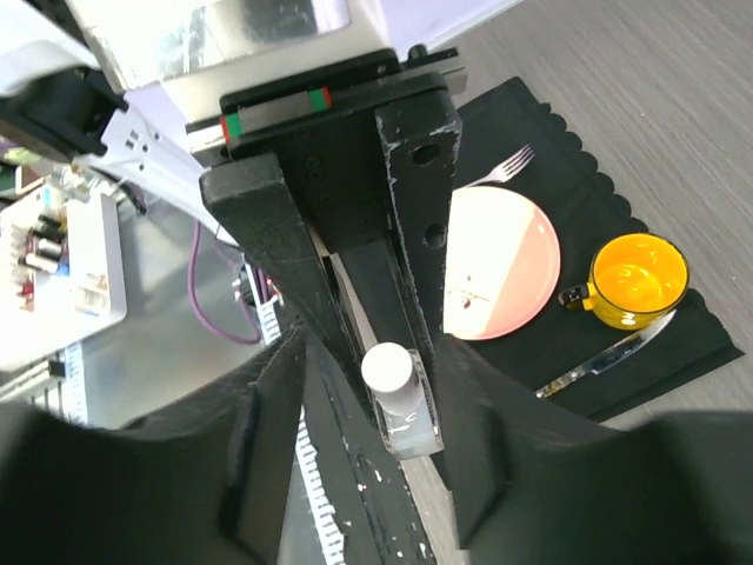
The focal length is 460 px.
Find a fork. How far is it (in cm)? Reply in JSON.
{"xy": [519, 161], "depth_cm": 63.0}
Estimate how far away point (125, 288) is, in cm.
79.7
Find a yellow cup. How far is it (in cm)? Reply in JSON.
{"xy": [639, 277], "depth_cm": 52.8}
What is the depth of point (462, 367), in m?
0.108
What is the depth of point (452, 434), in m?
0.118
